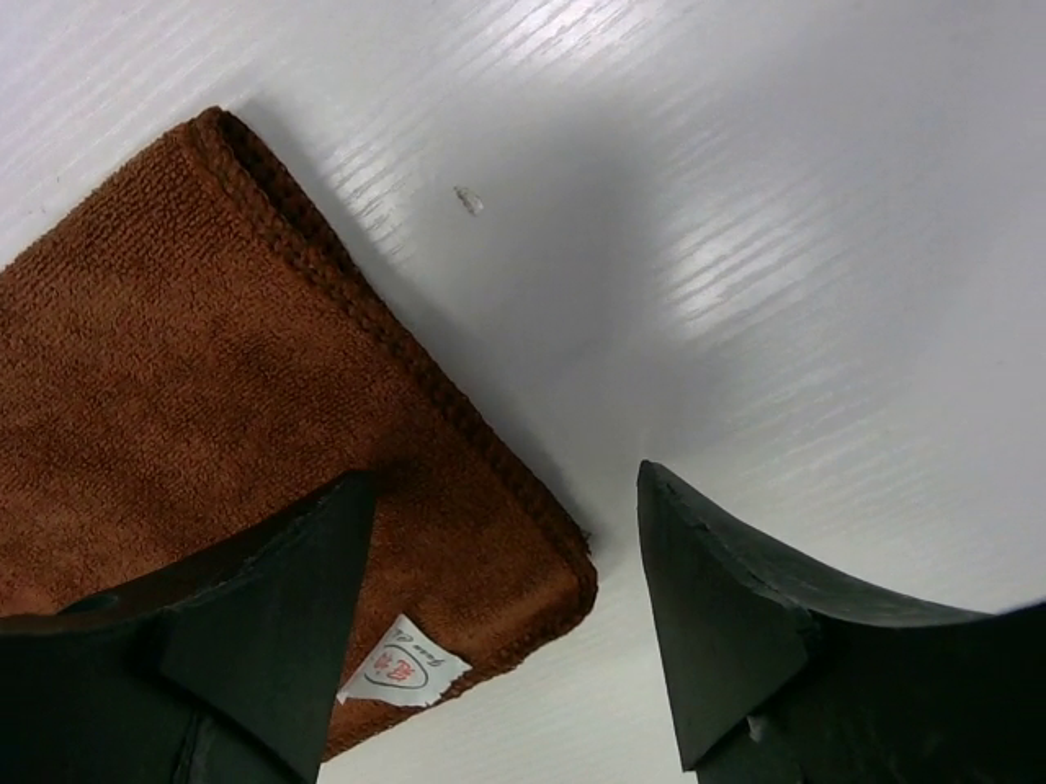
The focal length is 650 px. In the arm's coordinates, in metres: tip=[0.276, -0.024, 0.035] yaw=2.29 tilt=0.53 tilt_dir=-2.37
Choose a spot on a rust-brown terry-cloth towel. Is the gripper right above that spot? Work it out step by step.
Rust-brown terry-cloth towel: at (205, 360)
Going straight down, the gripper lands at: (505, 470)
Error right in the picture: about -0.066 m
Error up in the picture: about 0.028 m
Picture right, in the arm's axes = (cos(yaw), sin(yaw)) = (cos(2.29), sin(2.29)) = (-0.659, 0.752)
Picture up, in the arm's axes = (-sin(yaw), cos(yaw)) = (-0.752, -0.659)
Move = error right * picture right + error up * picture up = -0.066 * (-0.659, 0.752) + 0.028 * (-0.752, -0.659) = (0.022, -0.068) m
Goal = tip + move = (0.276, -0.024) + (0.022, -0.068) = (0.298, -0.092) m
Length of the move = sqrt(0.022^2 + (-0.068)^2) = 0.071 m
Lined up (within 0.02 m)? 0.071 >= 0.02, so no
